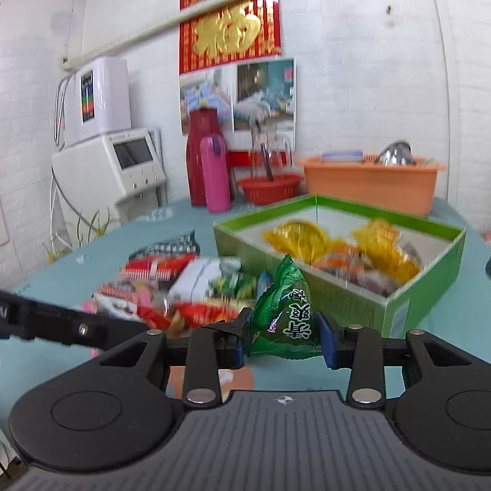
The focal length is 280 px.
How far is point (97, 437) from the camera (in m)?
0.036
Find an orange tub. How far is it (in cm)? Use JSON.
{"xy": [371, 181], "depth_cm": 53.1}
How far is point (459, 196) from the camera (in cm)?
71.4
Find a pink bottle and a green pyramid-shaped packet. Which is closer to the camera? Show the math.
Pink bottle: pixel (215, 174), depth: about 67.6 cm
Green pyramid-shaped packet: pixel (286, 314), depth: about 12.3 cm
Comparison: 12.3 < 67.6
Closer to the camera: green pyramid-shaped packet
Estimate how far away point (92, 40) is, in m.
0.797
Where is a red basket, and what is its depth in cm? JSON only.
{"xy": [269, 188], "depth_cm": 69.6}
